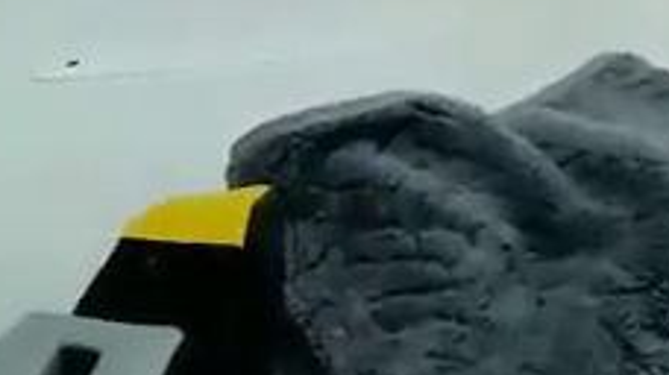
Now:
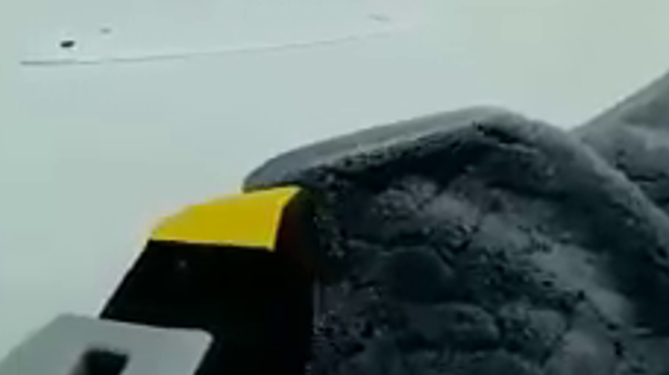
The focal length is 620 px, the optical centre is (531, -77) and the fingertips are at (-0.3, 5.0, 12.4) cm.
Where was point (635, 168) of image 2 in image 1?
[542, 138]
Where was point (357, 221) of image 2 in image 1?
[315, 172]
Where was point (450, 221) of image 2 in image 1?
[386, 171]
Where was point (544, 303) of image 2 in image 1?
[454, 228]
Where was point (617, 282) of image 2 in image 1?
[515, 218]
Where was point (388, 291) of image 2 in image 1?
[340, 222]
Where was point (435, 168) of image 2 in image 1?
[376, 133]
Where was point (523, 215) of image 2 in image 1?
[444, 168]
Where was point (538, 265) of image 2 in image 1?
[452, 202]
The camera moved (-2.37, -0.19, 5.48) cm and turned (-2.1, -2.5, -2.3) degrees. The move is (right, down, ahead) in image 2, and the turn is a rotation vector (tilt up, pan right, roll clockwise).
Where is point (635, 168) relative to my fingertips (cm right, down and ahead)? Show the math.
Same point in image 1: (542, 138)
Lens distortion: too large to triangulate
Estimated depth: about 19.9 cm
Right of the camera: about 3.6 cm
Down from the camera: about 8.4 cm
Offset = (right, down, depth) - fingertips = (3.6, 8.4, 19.9) - (-0.3, 5.0, 12.4) = (3.9, 3.4, 7.5) cm
Between the fingers? no
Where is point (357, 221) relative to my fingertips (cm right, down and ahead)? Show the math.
Same point in image 1: (315, 172)
Lens distortion: noticeable, but triangulation still works here
Without the rotation = (315, 172) rotated by (2.1, 2.5, 2.3) degrees = (339, 135)
Shift in y = 135 - 221 = -86 px
Pixels from centre = 135 - (-77) = 212 px
Depth = (focal length * move down - pixels from centre * move ahead) / shift = (620 * (-0.19) - 212 * 5.48) / (-86) = (-117.8 - 1161.76) / (-86) = -1279.56 / (-86) = 14.9 cm
Right of the camera: about -4.7 cm
Down from the camera: about 8.1 cm
Offset = (right, down, depth) - fingertips = (-4.7, 8.1, 14.9) - (-0.3, 5.0, 12.4) = (-4.4, 3.1, 2.5) cm
Between the fingers? no
